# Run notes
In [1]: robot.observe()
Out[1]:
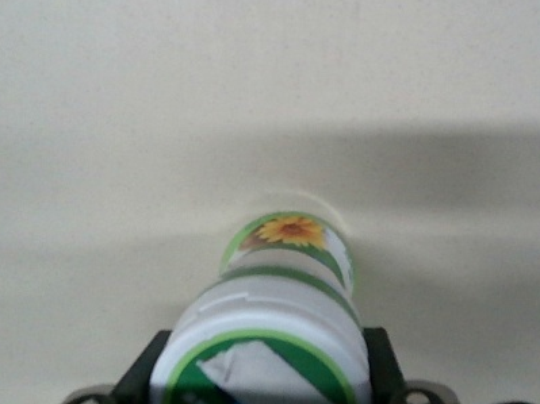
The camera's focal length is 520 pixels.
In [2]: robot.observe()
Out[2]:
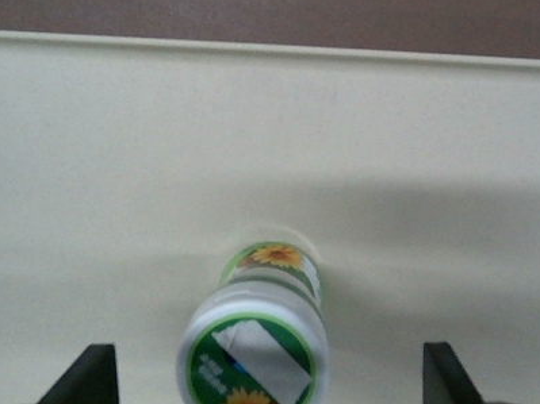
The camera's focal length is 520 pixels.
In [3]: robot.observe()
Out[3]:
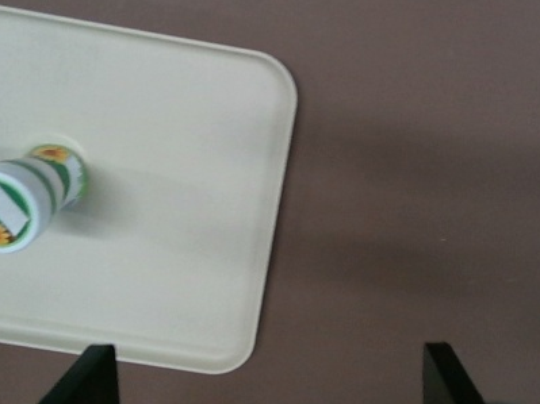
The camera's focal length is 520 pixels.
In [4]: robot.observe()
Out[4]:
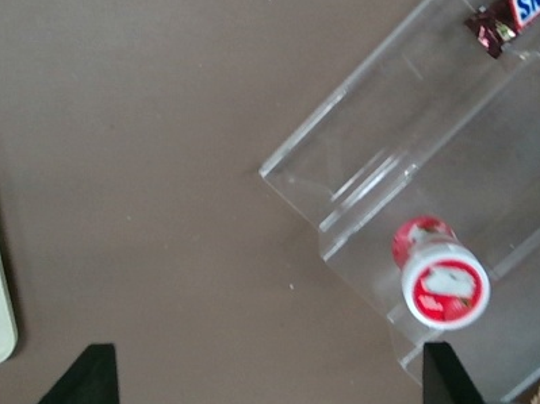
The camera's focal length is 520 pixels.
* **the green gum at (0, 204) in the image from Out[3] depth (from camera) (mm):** 327
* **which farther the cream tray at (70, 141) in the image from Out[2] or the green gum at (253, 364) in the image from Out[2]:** cream tray
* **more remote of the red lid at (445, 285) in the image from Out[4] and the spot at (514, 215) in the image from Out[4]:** spot at (514, 215) in the image from Out[4]
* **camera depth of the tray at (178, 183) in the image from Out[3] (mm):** 407
